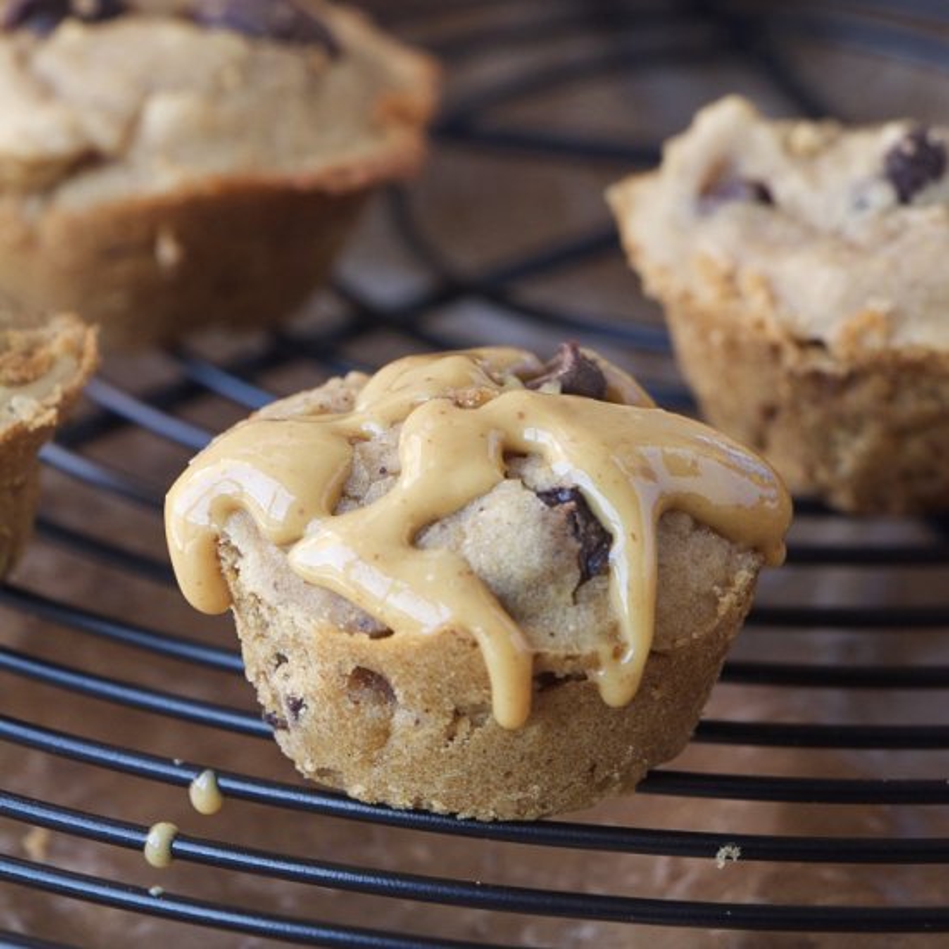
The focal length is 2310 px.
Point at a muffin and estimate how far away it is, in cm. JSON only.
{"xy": [477, 573], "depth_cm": 18.3}
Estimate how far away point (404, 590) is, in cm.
18.0
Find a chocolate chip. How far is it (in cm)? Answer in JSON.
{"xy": [582, 530], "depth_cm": 18.4}
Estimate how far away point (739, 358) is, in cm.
24.6
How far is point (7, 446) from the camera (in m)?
0.209
